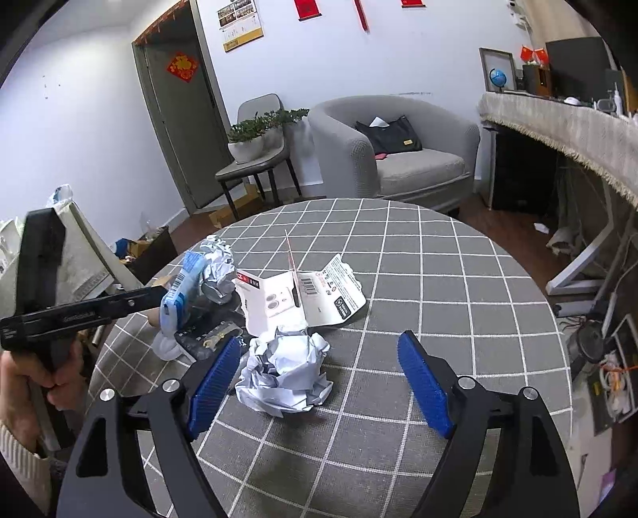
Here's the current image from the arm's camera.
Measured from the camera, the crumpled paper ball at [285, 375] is 120 mm away.
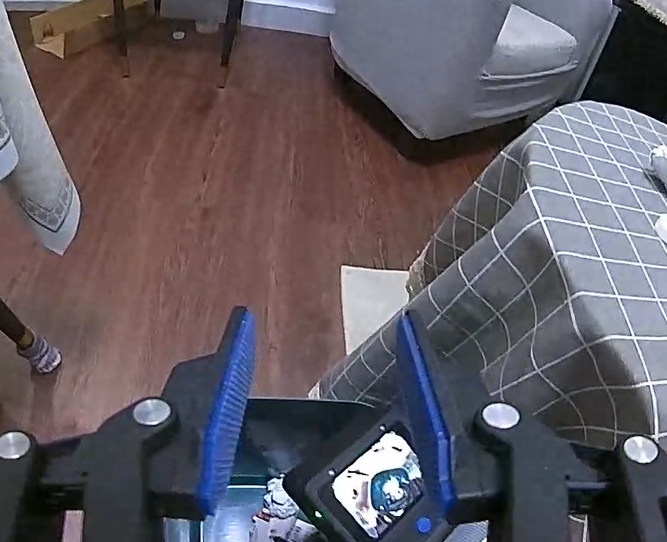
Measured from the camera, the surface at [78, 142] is 1027 mm away.
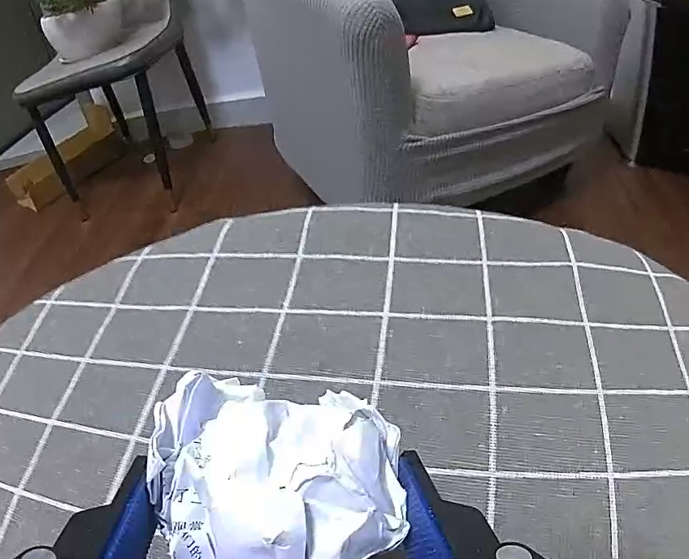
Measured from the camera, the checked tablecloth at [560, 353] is 173 mm away.
